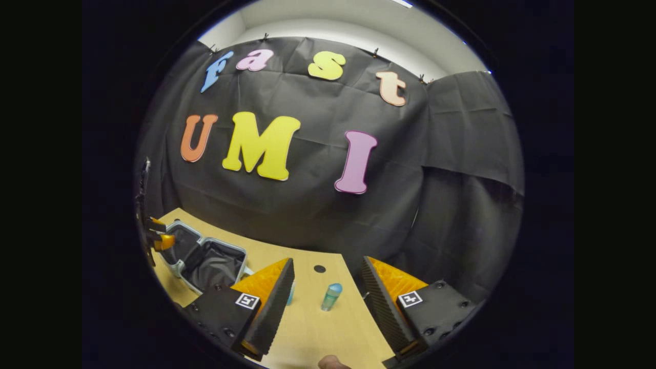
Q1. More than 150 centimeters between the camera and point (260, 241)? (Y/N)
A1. N

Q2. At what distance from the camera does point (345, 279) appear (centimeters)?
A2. 68 centimeters

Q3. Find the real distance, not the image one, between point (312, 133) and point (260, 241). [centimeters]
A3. 67 centimeters

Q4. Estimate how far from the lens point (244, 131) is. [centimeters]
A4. 68 centimeters

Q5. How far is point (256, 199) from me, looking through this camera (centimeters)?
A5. 76 centimeters

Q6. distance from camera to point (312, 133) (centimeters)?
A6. 73 centimeters

